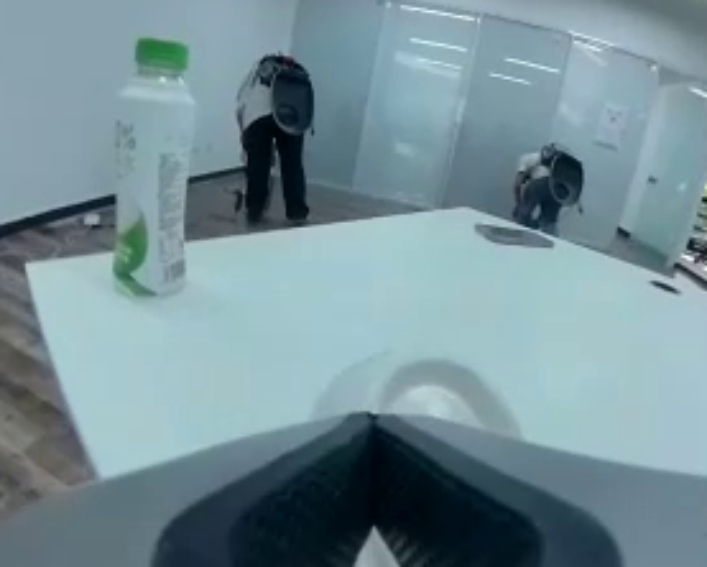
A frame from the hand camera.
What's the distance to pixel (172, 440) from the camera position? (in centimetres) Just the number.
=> 18.5
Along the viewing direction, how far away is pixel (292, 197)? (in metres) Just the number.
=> 2.905
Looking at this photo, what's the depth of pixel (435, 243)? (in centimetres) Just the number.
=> 58.2
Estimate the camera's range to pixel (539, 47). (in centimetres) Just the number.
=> 353.1
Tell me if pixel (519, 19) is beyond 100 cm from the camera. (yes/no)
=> Yes.
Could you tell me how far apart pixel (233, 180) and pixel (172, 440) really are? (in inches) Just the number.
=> 166.5
